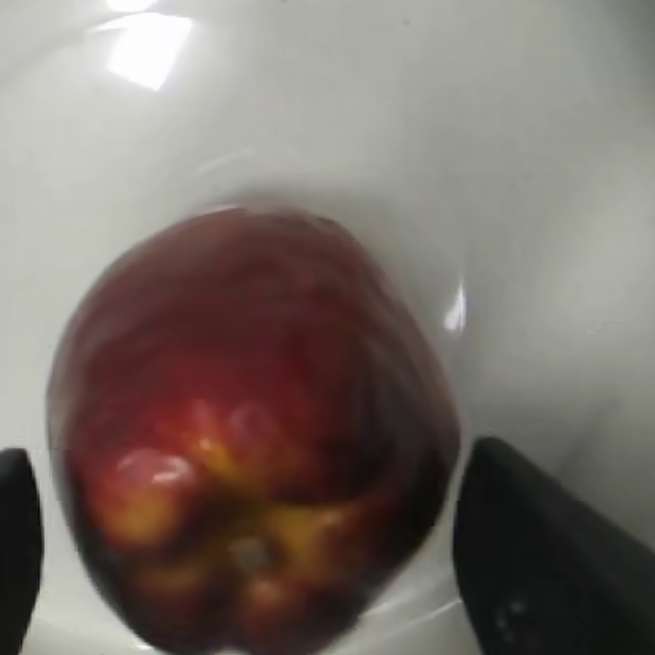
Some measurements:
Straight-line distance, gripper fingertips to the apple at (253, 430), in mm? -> 34 millimetres
